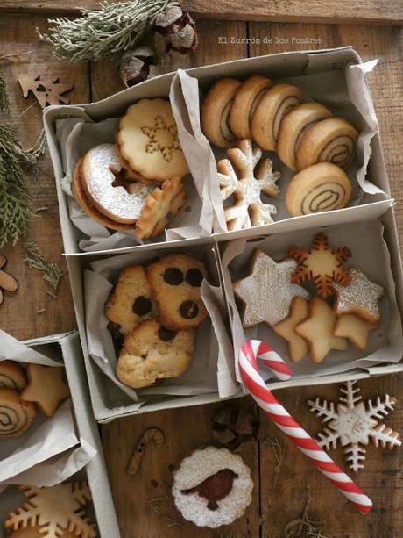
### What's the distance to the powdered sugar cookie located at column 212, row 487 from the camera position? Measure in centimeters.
68.4 cm

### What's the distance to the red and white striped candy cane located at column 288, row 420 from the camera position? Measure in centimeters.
62.3 cm

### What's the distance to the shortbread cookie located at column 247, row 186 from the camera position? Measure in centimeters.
66.8 cm

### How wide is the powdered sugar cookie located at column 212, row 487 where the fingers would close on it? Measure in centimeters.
5.6 cm

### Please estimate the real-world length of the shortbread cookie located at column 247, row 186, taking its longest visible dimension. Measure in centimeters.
5.9 cm

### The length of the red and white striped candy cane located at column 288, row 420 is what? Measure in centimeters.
13.3 cm

